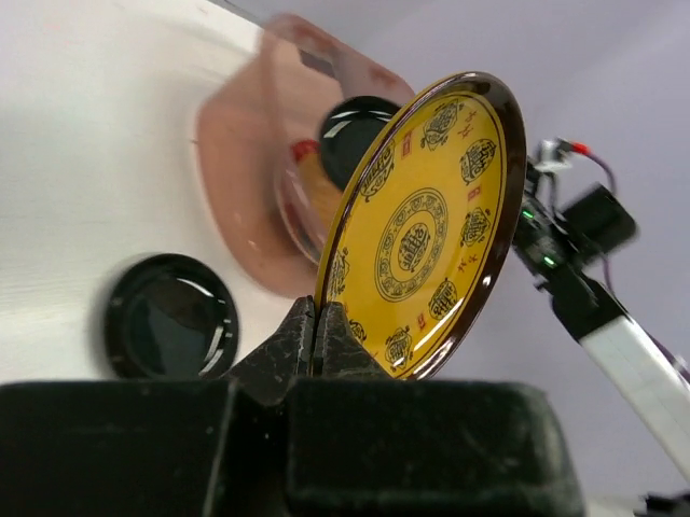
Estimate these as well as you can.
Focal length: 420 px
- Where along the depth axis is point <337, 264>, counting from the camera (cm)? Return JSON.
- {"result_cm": 15.8}
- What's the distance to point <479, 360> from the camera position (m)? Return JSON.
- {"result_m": 0.804}
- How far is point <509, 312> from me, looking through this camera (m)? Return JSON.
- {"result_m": 0.765}
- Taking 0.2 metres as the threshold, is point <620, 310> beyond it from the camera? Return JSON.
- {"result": true}
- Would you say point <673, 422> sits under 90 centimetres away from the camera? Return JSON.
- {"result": true}
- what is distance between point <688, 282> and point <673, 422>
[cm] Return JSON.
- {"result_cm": 31.0}
